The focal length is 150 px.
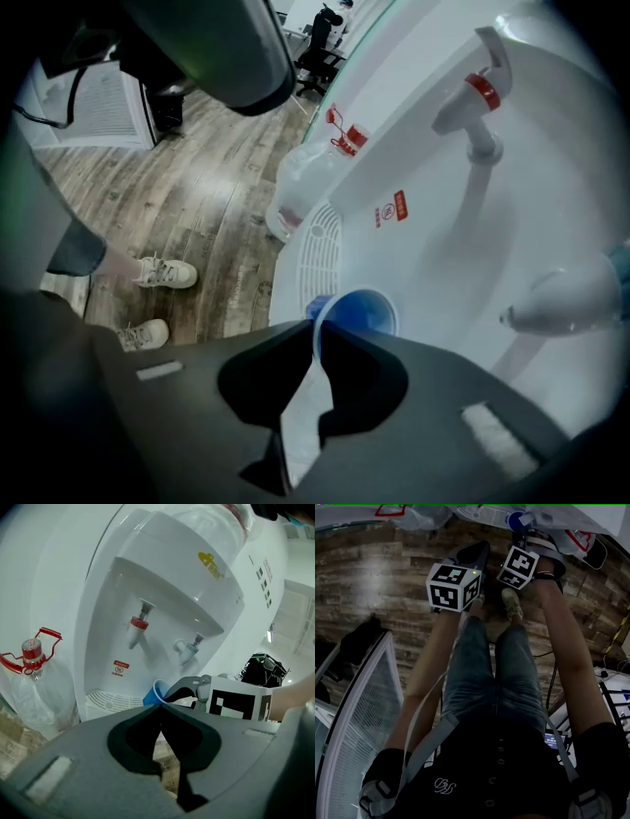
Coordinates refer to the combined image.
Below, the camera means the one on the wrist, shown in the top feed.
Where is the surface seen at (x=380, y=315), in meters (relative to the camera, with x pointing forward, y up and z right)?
(0.120, -0.061, 0.057)

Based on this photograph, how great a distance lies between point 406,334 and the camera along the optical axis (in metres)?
0.097

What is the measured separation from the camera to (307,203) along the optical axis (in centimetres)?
36.8

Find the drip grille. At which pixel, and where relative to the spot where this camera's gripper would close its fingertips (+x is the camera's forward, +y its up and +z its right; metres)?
[317, 259], offset (0.097, 0.037, 0.008)

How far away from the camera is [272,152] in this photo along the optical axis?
0.810 metres

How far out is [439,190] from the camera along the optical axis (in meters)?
0.100

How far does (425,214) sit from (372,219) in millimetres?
68

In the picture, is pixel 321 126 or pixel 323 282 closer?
pixel 323 282

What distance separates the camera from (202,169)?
0.579m

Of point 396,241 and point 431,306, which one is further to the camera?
point 396,241

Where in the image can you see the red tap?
(477, 94)

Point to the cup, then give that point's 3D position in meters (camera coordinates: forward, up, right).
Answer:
[360,314], at (0.124, -0.060, 0.039)

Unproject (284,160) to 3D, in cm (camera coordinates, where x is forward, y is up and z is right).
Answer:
(34.7, 22.9, -8.3)

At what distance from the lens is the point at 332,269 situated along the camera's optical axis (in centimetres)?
20.6

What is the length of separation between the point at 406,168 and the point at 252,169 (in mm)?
805

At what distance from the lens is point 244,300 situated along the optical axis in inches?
20.24

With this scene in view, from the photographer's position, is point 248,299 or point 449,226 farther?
point 248,299

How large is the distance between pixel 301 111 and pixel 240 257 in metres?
1.475

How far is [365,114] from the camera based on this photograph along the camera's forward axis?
1.316ft

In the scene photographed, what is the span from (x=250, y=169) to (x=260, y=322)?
0.746 meters
